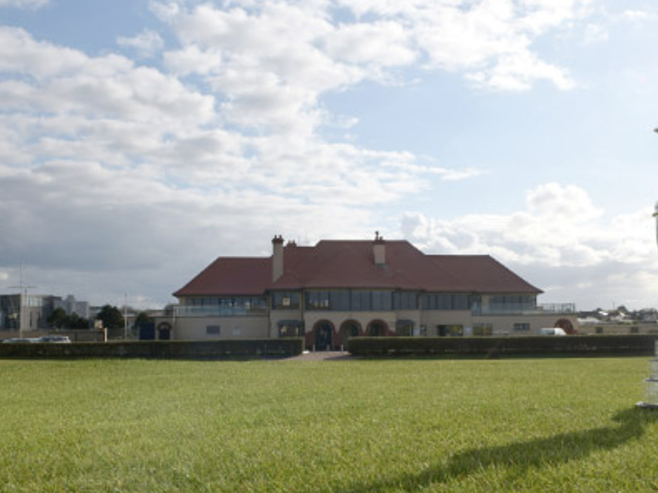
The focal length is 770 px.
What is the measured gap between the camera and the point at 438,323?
5476cm

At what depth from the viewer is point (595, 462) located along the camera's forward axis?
20.5 ft

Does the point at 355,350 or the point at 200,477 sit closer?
the point at 200,477

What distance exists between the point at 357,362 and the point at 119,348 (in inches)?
513

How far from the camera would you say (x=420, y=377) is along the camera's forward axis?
1987 cm

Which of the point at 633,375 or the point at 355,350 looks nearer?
the point at 633,375

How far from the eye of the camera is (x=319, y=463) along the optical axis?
6879 mm

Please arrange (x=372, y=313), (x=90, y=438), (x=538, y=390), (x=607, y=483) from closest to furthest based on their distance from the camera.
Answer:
(x=607, y=483) → (x=90, y=438) → (x=538, y=390) → (x=372, y=313)

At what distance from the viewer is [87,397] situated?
1611 cm

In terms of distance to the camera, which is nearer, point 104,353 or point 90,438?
point 90,438

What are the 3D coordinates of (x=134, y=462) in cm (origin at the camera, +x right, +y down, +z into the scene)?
(-183, 204, 752)

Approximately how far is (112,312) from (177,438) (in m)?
74.8

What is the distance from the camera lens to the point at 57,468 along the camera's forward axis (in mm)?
7427

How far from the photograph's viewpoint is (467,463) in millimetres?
6386

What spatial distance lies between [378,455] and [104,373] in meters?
20.1

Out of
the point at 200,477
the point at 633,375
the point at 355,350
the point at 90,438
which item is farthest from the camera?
the point at 355,350

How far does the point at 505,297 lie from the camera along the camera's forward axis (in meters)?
56.9

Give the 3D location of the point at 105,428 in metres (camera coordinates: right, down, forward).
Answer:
(-2.85, 2.34, 10.23)

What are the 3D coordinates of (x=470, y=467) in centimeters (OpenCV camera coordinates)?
(116, 180, 627)

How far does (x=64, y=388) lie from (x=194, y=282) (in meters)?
37.9

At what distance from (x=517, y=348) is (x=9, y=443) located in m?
32.2

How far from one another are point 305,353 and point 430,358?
8165 millimetres

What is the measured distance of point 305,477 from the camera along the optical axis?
6.32 metres
